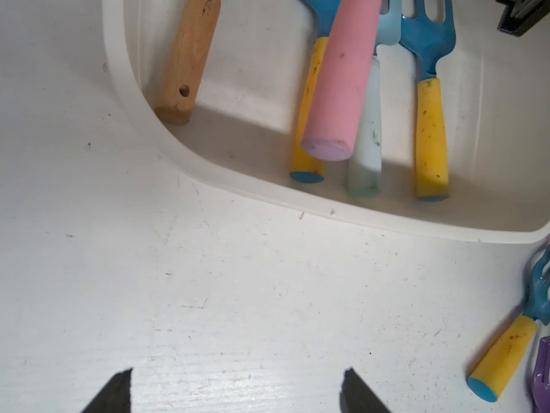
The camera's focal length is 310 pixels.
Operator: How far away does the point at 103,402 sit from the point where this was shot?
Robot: It's 7.4 cm away.
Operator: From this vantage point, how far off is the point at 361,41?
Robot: About 16.5 cm from the camera.
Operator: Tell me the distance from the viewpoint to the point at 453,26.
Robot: That's 32.0 cm.
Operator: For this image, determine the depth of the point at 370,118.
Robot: About 25.4 cm from the camera.
